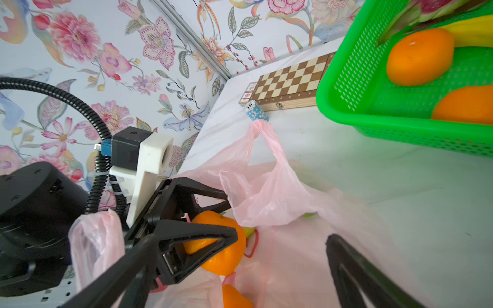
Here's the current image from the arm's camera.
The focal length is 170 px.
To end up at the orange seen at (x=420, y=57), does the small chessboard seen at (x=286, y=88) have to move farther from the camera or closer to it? Closer.
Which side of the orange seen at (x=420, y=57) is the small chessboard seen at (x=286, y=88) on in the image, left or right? Left.
